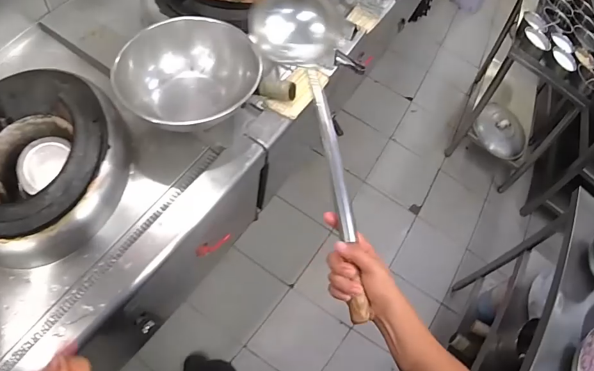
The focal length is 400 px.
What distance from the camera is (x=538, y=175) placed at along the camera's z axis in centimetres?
198.1

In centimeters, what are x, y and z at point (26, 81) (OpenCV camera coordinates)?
(-73.1, -27.6, 86.5)

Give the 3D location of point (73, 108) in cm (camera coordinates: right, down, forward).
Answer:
(-52.4, -17.6, 81.2)

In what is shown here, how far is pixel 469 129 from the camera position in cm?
188.0

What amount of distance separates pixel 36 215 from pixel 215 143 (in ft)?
1.57

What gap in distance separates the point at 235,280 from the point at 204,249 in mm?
511

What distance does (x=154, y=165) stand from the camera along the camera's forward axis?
0.94 metres

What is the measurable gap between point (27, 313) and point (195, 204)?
0.49m

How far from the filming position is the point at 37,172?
0.83 meters

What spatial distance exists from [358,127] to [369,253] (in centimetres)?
148.6

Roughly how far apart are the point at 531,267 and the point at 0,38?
2.01 m

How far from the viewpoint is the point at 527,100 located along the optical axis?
2.13m

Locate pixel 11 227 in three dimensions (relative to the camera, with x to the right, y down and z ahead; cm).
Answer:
(-60.8, 11.0, 69.2)

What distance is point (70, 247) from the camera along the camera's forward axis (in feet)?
2.70

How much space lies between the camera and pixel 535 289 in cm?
112.7

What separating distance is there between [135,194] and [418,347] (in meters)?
0.72

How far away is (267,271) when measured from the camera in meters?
1.57

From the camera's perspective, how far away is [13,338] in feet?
2.30
